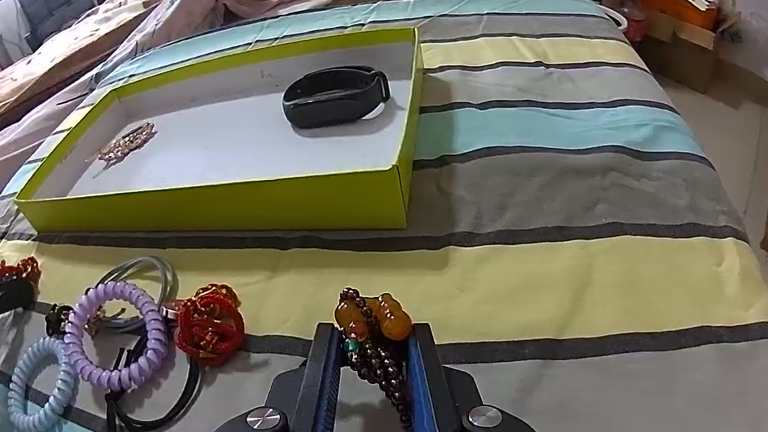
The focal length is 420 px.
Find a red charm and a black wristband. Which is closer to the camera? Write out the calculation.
Red charm: pixel (210, 333), depth ≈ 15.1 cm
Black wristband: pixel (343, 94), depth ≈ 23.2 cm
Compare the depths: 15.1 < 23.2
Closer to the camera: red charm
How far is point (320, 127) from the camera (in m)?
0.246
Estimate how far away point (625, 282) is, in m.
0.141
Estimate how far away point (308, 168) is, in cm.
22.2
